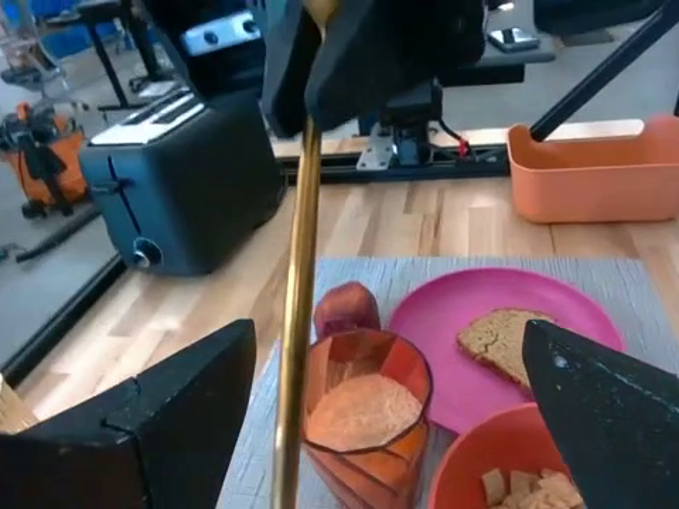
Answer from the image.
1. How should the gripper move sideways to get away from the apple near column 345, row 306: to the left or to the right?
right
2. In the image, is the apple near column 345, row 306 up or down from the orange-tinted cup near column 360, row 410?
up
